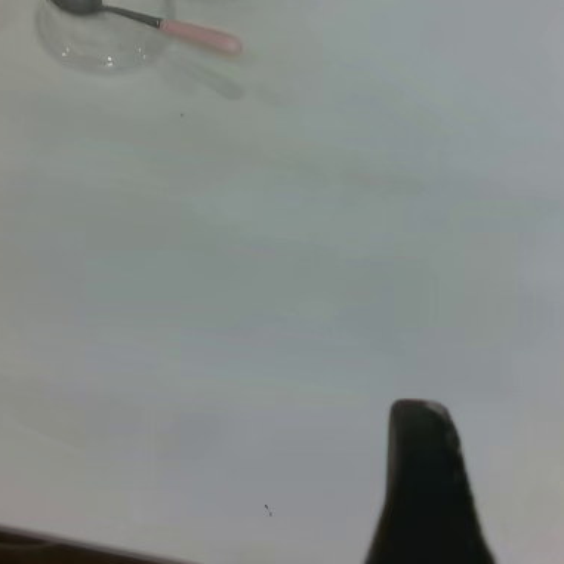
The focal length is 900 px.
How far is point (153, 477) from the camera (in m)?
0.445
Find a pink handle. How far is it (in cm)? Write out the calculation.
Location: (197, 34)
Endpoints: (161, 23), (241, 48)
Size in pixels = √((241 − 161)² + (48 − 23)²) = 84 px
True size ≈ 5.4 cm
Depth = focal length × true size / size in pixels = 900 × 5.4 / 84 = 57.9 cm
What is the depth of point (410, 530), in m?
0.090
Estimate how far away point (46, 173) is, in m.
0.519
